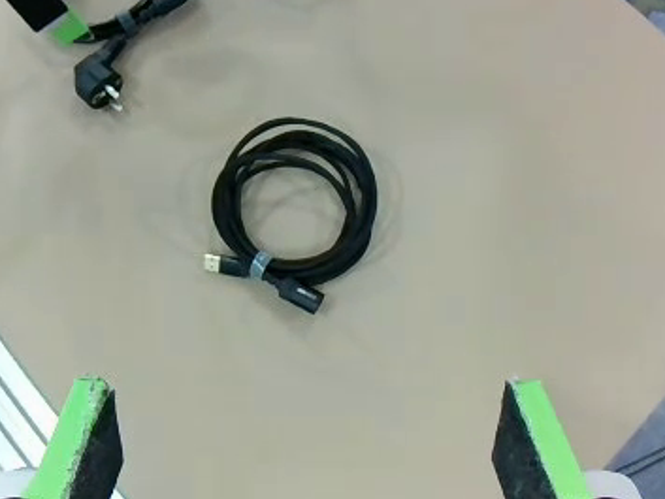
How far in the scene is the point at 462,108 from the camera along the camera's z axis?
21.58 inches

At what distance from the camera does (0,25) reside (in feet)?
1.913

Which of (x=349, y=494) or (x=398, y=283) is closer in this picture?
(x=349, y=494)

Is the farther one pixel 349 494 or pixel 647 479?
pixel 647 479

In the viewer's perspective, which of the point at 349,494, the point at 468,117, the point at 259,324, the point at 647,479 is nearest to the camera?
the point at 349,494

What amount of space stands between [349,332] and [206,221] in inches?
5.52

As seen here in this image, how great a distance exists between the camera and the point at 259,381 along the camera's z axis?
499mm

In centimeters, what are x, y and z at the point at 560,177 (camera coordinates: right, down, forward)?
(18.3, -5.6, 53.2)

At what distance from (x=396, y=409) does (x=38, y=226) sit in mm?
321

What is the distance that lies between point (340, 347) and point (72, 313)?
211 mm

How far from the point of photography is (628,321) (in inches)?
19.80

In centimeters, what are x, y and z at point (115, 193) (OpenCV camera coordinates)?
(-17.5, -4.5, 53.8)

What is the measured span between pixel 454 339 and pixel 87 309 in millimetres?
283

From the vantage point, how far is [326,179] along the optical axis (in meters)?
0.535

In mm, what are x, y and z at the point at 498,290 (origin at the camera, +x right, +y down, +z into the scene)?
(125, 32, 511)

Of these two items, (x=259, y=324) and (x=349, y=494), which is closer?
(x=349, y=494)

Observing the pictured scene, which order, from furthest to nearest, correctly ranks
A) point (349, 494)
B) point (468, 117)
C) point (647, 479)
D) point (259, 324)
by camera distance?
point (647, 479) → point (468, 117) → point (259, 324) → point (349, 494)

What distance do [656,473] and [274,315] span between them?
1.150m

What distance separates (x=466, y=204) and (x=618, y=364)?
173 millimetres

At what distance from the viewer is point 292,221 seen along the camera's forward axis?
52.8cm

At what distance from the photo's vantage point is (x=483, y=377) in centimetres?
49.6

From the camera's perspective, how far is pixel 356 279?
0.516m

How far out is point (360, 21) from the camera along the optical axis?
57.0 cm
